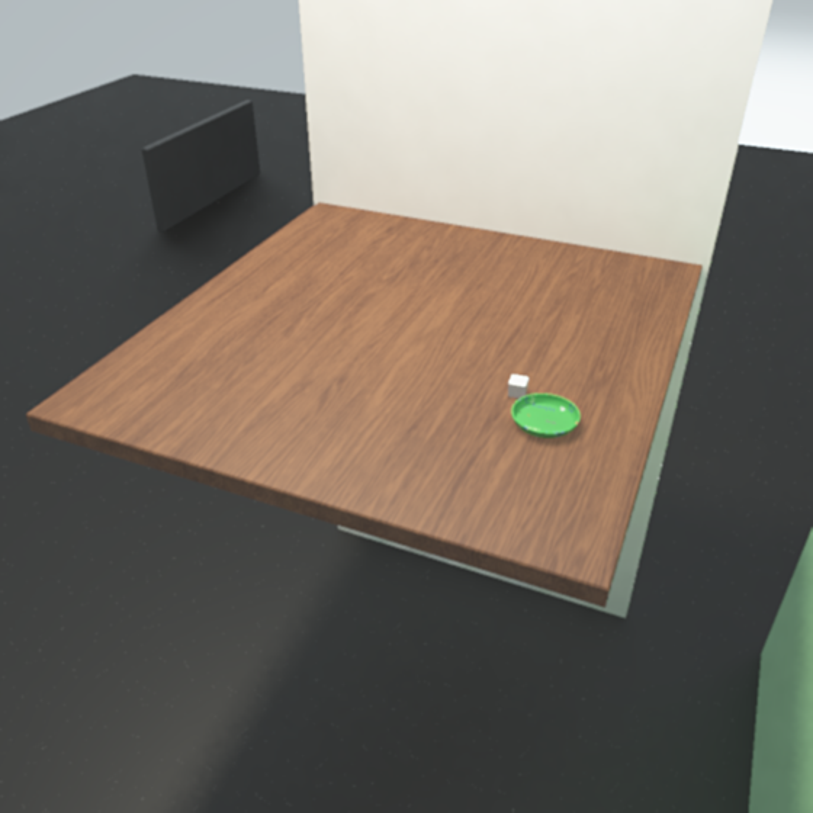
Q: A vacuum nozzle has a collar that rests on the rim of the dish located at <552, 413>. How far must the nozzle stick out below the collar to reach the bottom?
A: Around 1.2cm.
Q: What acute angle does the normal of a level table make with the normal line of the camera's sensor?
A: Around 54 degrees.
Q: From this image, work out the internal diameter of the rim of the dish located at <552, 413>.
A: Around 8.3cm.
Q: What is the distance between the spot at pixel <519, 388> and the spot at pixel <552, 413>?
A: Around 5.7cm.
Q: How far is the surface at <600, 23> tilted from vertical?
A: Around 0 degrees.
